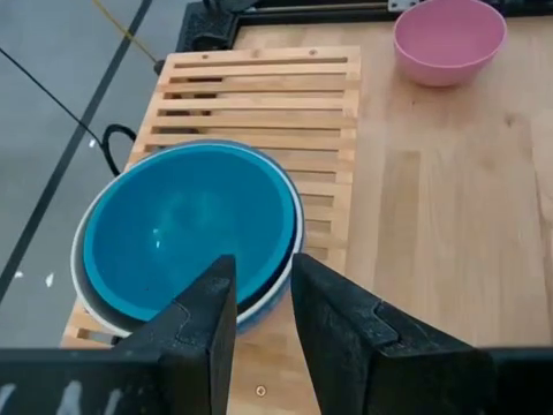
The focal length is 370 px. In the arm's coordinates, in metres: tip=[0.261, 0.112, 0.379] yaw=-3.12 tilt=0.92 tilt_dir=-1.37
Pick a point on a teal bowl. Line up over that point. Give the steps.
Teal bowl: at (190, 225)
Spot straight below the gripper: (319, 396)
Gap right in the picture ≈ -0.085 m
Gap up in the picture ≈ 0.113 m
Picture right, in the arm's axes = (cos(yaw), sin(yaw)) = (cos(-3.12), sin(-3.12)) = (-1.000, -0.022)
Picture up, in the arm's axes = (-sin(yaw), cos(yaw)) = (0.022, -1.000)
Move = gap right · picture right + gap up · picture up = -0.085 · (-1.000, -0.022) + 0.113 · (0.022, -1.000) = (0.087, -0.111) m
Target = tip + move = (0.261, 0.112) + (0.087, -0.111) = (0.348, 0.001) m
Length of the move = √(0.087² + (-0.111)²) = 0.141 m
Lined up before the move (within 0.02 m)? 0.141 ≥ 0.02, so no
